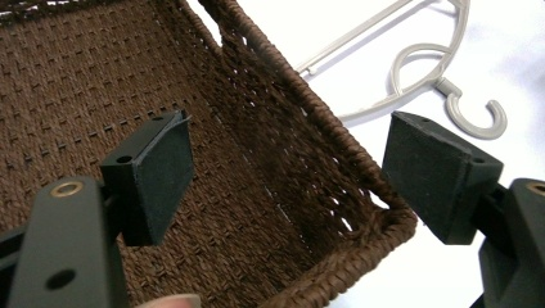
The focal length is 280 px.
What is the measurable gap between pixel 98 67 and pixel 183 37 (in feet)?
0.288

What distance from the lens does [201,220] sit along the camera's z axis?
0.205 meters

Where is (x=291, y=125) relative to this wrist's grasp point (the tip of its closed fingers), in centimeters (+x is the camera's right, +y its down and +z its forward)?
(0.5, -1.0, 3.7)

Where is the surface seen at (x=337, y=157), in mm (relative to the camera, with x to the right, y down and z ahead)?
(28, 1, 121)

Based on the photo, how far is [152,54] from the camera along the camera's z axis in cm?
28.1

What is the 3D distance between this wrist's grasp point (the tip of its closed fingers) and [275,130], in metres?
0.056

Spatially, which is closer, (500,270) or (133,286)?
(500,270)

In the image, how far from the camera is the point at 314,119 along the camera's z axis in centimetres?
12.2

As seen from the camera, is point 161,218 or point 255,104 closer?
point 161,218

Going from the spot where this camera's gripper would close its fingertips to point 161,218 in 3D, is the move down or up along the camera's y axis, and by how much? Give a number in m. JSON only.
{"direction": "down", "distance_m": 0.024}

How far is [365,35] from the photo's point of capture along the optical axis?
13.51 inches

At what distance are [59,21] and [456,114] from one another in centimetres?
42.8

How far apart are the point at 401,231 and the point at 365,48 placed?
0.290 meters

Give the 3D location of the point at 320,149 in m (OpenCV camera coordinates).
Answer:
(0.022, -0.002, 0.130)

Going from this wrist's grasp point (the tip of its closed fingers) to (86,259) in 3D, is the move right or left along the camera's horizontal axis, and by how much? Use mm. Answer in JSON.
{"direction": "left", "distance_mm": 40}

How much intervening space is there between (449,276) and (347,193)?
0.152 metres

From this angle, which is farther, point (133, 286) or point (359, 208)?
point (133, 286)

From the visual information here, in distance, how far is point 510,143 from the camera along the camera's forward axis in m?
0.281

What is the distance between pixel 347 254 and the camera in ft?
0.329

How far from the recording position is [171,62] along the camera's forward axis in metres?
0.279

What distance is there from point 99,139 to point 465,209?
9.80 inches

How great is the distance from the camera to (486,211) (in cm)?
7.2

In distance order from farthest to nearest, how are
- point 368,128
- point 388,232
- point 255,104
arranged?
point 368,128 → point 255,104 → point 388,232

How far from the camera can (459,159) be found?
0.073 metres

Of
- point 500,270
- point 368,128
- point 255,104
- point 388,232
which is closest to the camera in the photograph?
point 500,270

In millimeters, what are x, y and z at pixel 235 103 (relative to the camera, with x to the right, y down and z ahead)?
(-27, -38, 208)

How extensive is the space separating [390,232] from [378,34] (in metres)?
0.322
